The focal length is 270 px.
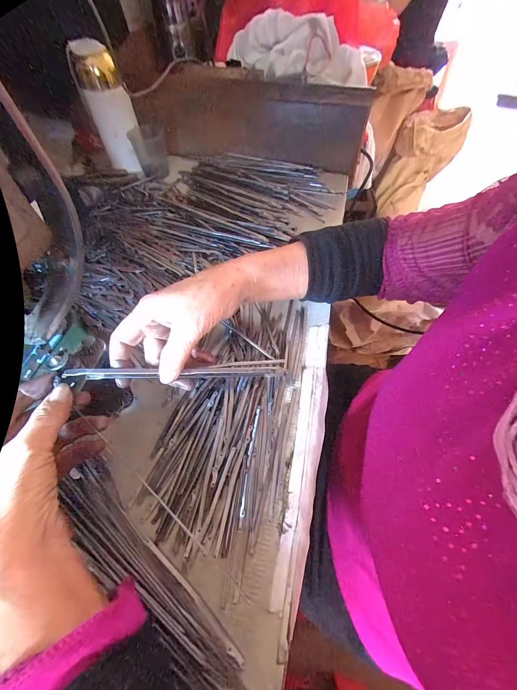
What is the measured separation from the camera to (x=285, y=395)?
272 millimetres

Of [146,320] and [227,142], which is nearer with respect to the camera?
[146,320]

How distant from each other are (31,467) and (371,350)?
626 millimetres

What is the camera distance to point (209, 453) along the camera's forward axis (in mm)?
234

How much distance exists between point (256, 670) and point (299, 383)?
200mm

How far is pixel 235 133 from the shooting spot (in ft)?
1.639

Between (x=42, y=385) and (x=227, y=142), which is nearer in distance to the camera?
(x=42, y=385)

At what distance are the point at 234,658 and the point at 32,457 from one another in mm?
177

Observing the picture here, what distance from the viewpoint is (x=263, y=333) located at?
0.308 metres

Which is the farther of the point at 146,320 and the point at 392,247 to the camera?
the point at 392,247

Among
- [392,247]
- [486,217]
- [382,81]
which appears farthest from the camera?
[382,81]

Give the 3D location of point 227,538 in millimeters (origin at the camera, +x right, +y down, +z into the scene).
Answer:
(-24, 147, 208)

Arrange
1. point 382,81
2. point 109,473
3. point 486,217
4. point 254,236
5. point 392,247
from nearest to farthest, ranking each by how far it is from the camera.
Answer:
point 486,217 < point 109,473 < point 392,247 < point 254,236 < point 382,81

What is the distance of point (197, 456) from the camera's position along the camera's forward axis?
234mm

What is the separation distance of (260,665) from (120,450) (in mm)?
181

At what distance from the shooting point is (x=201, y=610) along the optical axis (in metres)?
0.185

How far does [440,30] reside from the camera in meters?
1.415

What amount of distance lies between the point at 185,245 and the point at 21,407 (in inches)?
10.24

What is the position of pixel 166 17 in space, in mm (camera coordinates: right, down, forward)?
(-150, -530, 443)

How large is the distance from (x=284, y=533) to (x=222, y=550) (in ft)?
0.159

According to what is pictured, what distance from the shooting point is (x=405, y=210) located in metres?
1.655

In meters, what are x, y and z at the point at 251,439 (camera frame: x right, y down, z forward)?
(-0.006, 0.083, 0.241)

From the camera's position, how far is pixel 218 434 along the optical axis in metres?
0.242
